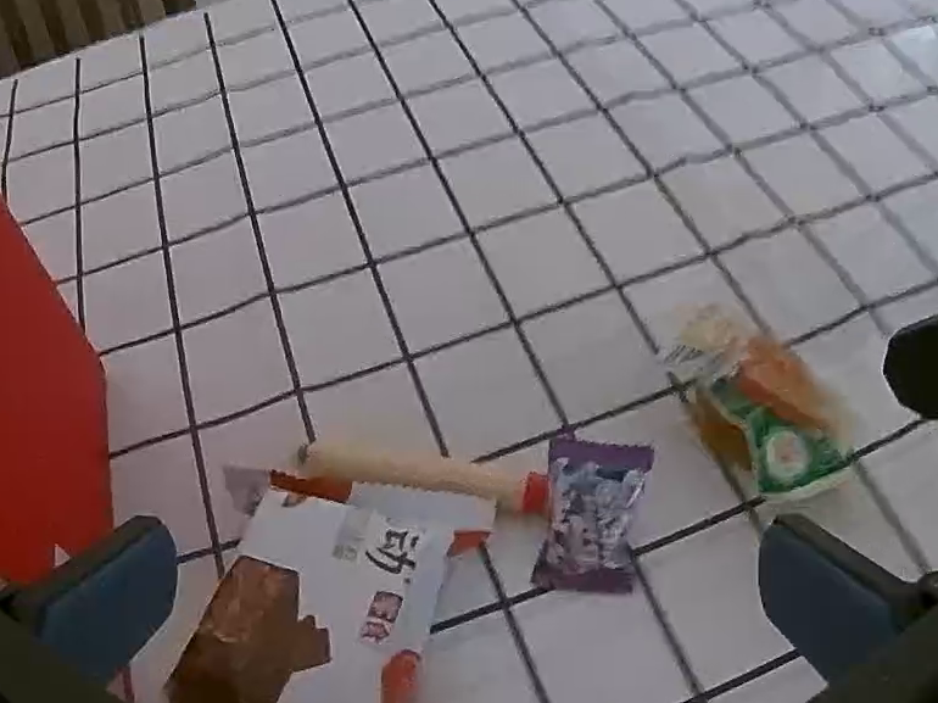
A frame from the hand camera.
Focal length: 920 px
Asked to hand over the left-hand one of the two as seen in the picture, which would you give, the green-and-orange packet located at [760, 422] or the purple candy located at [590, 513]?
the purple candy
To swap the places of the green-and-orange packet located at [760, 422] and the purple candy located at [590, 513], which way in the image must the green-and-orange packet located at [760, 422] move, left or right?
left
